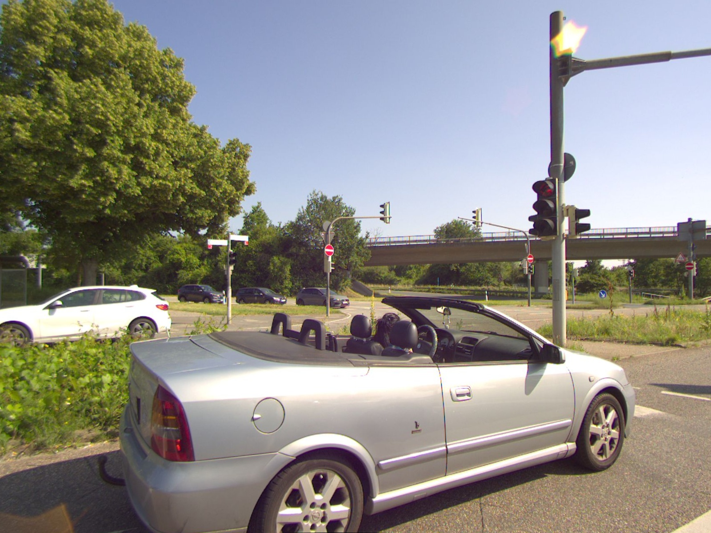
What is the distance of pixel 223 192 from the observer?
2004cm

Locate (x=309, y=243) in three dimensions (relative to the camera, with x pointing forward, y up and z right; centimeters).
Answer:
(5129, 263, -549)

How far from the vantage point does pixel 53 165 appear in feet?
52.1

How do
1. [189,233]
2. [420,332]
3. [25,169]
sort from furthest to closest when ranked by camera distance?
[189,233]
[25,169]
[420,332]

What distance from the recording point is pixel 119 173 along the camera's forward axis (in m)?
16.2

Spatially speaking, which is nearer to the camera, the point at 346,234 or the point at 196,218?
the point at 196,218

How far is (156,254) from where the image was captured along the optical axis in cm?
5669

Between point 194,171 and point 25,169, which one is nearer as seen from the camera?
point 25,169

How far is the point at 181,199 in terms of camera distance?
1930 centimetres

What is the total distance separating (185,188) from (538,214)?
14817 mm

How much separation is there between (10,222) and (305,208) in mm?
26757

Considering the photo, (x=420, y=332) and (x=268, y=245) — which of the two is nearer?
(x=420, y=332)

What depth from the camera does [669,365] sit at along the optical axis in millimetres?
7273

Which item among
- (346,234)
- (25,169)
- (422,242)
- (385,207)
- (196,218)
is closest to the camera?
(25,169)

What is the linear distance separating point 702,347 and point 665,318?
319 cm

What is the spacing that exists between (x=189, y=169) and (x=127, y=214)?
336cm

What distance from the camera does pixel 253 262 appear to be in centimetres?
4952

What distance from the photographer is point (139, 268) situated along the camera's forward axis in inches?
2269

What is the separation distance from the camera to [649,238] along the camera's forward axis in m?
53.3

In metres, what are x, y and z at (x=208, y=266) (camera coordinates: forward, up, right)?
(51.91, 0.02, -17.79)

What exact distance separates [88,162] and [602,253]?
2308 inches

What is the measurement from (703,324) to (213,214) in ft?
67.3

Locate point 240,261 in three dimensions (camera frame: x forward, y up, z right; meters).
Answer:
(49.33, 0.54, -13.21)
